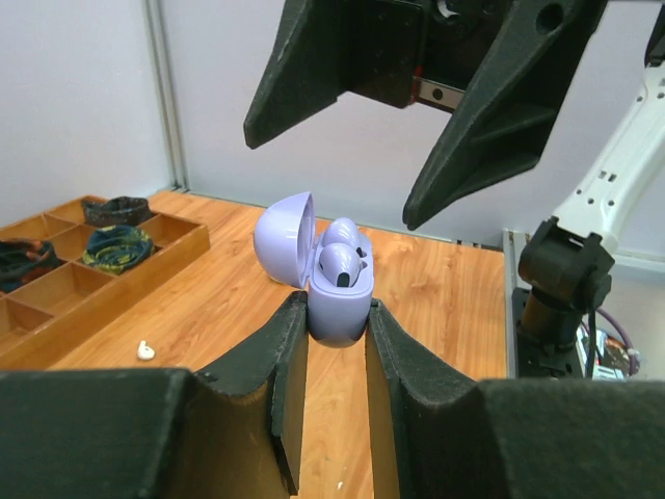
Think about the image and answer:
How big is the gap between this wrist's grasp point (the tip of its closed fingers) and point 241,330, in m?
0.38

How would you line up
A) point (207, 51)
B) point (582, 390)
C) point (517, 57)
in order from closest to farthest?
point (582, 390) < point (517, 57) < point (207, 51)

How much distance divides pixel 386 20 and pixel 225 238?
563mm

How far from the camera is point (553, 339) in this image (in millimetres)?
473

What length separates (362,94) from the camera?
224 mm

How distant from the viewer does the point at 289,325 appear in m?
0.11

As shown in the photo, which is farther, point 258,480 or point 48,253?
point 48,253

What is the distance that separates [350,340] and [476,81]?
9.6 centimetres

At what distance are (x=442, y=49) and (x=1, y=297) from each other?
1.745 ft

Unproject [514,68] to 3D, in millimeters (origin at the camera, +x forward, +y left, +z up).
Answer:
(131, -57, 60)

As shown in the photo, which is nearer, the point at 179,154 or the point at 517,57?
the point at 517,57

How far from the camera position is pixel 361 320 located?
0.12 m

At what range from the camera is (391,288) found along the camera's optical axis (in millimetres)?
596

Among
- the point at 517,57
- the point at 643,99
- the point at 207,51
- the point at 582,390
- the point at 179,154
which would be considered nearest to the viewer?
the point at 582,390

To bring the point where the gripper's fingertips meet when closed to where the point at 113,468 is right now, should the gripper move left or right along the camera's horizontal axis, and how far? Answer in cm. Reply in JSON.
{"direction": "left", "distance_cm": 1.6}

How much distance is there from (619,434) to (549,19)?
0.14 m

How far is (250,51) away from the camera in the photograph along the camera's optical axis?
0.78 metres

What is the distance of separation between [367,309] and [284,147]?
30.31 inches

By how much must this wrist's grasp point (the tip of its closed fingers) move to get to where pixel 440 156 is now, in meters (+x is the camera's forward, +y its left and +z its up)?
(-0.012, -0.035, 0.051)

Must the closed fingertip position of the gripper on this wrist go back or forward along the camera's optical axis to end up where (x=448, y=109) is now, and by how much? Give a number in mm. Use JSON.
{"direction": "forward", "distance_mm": 56}

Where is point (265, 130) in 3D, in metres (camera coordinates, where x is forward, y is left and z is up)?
(0.186, 0.034, 0.056)

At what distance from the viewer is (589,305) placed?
0.42 metres

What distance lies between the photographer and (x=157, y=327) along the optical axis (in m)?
0.50

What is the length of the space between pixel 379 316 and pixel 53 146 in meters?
0.75

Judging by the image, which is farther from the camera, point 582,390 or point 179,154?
point 179,154

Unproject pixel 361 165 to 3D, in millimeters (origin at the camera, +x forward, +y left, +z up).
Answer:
(811, -44, 174)

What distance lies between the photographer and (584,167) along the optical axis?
2.257 ft
